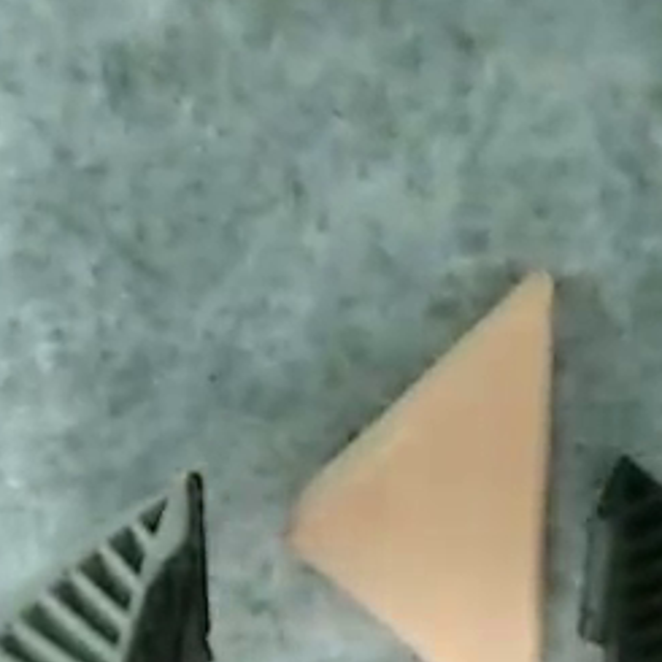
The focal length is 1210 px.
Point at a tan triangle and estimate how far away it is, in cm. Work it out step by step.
Pixel: (425, 514)
Opposite edges: (299, 503), (545, 512)
Span in pixels = sqrt((545 - 299)^2 + (512 - 503)^2) = 246 px
True span ≈ 2.4 cm
Depth = focal length * true span / span in pixels = 1210 * 2.4 / 246 = 11.8 cm
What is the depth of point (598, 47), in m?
0.109
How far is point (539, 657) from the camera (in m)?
0.127
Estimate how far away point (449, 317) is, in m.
0.118
